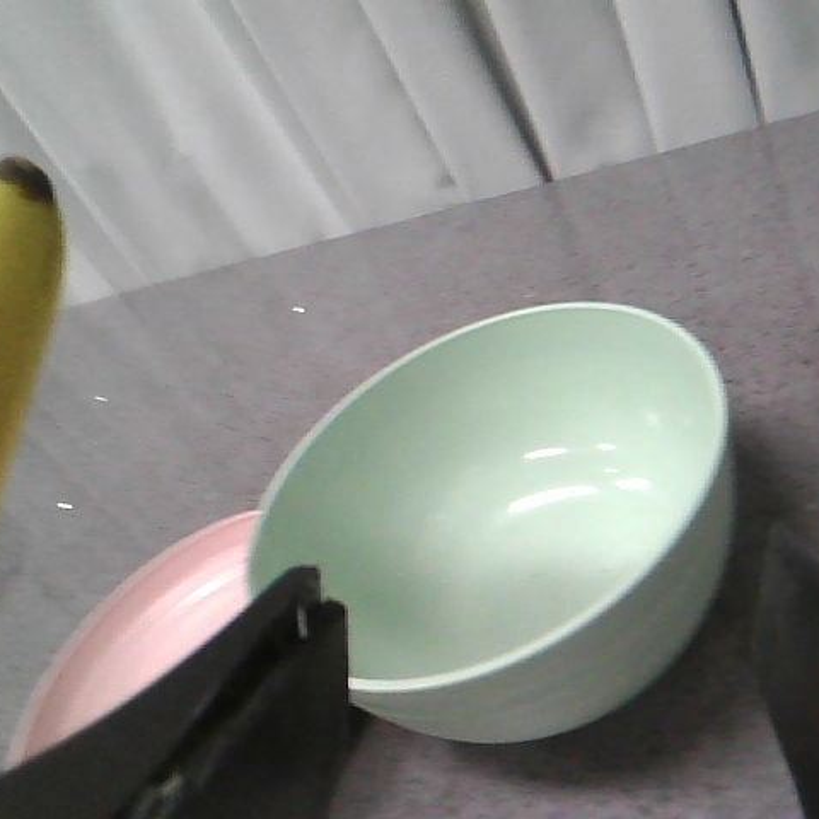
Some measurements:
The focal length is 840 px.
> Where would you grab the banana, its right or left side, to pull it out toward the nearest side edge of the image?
left
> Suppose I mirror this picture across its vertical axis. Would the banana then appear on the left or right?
right
